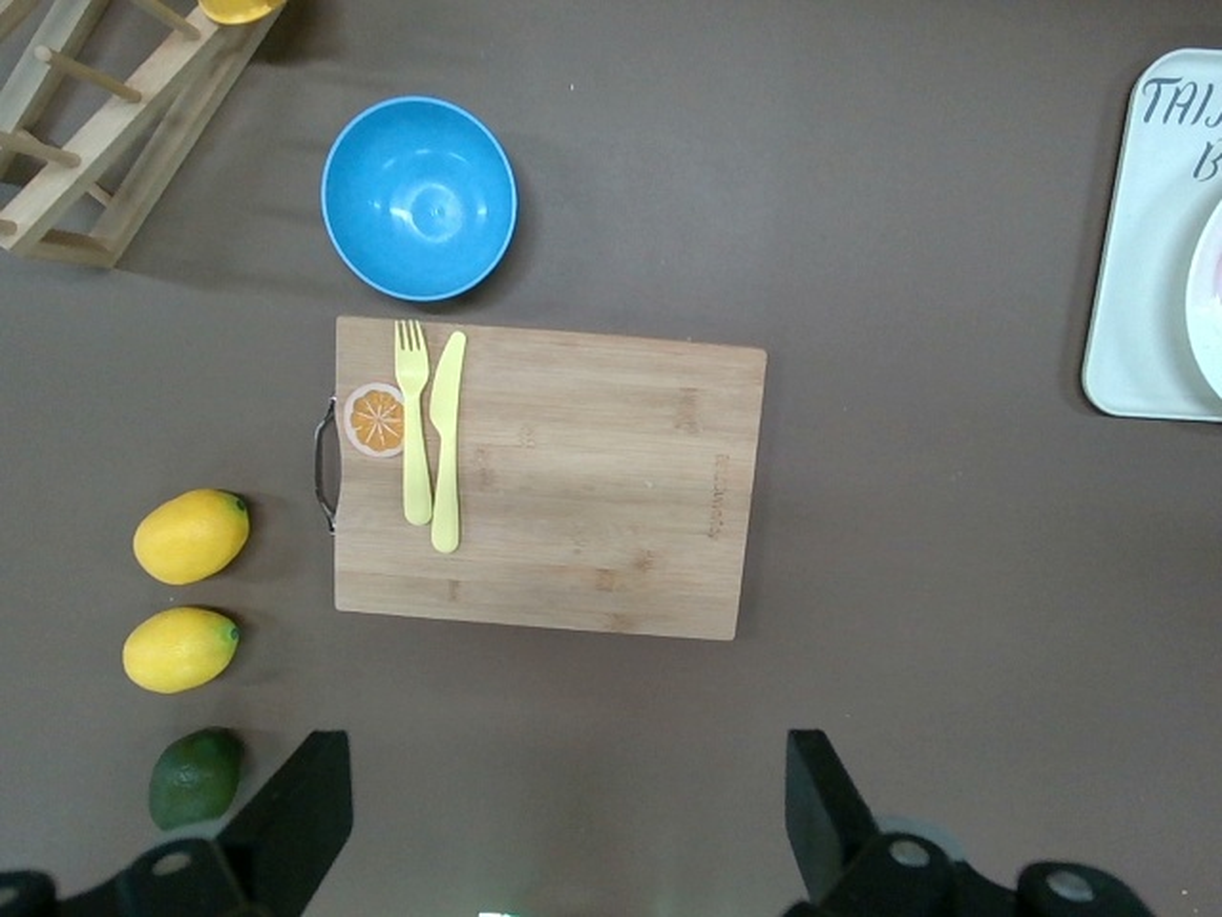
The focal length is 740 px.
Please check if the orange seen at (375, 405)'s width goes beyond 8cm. no
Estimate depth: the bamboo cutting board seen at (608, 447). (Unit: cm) 57.8cm
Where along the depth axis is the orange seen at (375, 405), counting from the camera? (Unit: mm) 570mm
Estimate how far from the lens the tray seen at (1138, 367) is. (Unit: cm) 57.6cm
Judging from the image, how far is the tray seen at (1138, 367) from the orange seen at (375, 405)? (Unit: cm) 59.7cm
